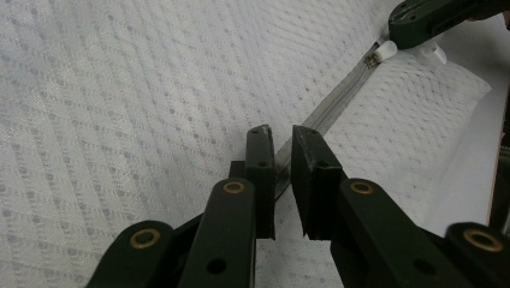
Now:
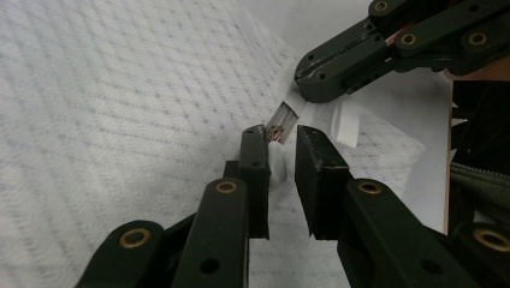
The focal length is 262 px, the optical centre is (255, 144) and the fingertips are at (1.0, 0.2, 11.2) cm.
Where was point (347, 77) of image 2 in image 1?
[433, 19]
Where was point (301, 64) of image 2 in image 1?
[394, 11]
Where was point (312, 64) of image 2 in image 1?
[404, 10]
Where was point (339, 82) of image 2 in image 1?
[426, 25]
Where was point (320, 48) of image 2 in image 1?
out of view
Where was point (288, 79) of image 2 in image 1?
[380, 28]
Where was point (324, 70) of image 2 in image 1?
[414, 13]
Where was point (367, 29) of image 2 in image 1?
out of view
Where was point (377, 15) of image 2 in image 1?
out of view
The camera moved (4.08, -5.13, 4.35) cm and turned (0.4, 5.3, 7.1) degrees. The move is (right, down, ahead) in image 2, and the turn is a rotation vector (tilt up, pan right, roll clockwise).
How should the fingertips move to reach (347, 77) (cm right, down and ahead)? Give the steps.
In image 1: (433, 19)
Lens distortion: small
Corrected for the turn = (433, 19) rotated by (-0.4, -5.3, -7.1) degrees = (384, 9)
Parallax in y = 9 - 77 = -68 px
Pixels from centre = 9 - 144 = -135 px
Depth = (focal length * move down - pixels from centre * move ahead) / parallax = (262 * (-5.13) - (-135) * 4.35) / (-68) = (-1344.06 - (-587.25)) / (-68) = -756.81 / (-68) = 11.1 cm
Right of the camera = (x - centre x) * depth / focal length = (347 - 255) * 11.1 / 262 = 3.9 cm
Down from the camera = (y - centre y) * depth / focal length = (77 - 144) * 11.1 / 262 = -2.8 cm
Offset = (right, down, depth) - fingertips = (3.9, -2.8, 11.1) - (1.0, 0.2, 11.2) = (2.9, -3.0, -0.1) cm
Is that point where the fingertips would close? no
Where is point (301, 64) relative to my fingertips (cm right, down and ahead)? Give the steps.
In image 1: (394, 11)
Lens distortion: small
Corrected for the turn = (394, 11) rotated by (-0.4, -5.3, -7.1) degrees = (348, 5)
Parallax in y = 5 - 64 = -59 px
Pixels from centre = 5 - 144 = -139 px
Depth = (focal length * move down - pixels from centre * move ahead) / parallax = (262 * (-5.13) - (-139) * 4.35) / (-59) = (-1344.06 - (-604.65)) / (-59) = -739.41 / (-59) = 12.5 cm
Right of the camera = (x - centre x) * depth / focal length = (301 - 255) * 12.5 / 262 = 2.2 cm
Down from the camera = (y - centre y) * depth / focal length = (64 - 144) * 12.5 / 262 = -3.8 cm
Offset = (right, down, depth) - fingertips = (2.2, -3.8, 12.5) - (1.0, 0.2, 11.2) = (1.2, -4.0, 1.3) cm
Is that point where the fingertips would close? no
